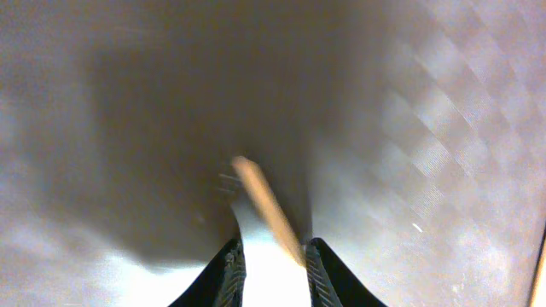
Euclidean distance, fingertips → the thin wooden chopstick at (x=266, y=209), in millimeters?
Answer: 15 millimeters.
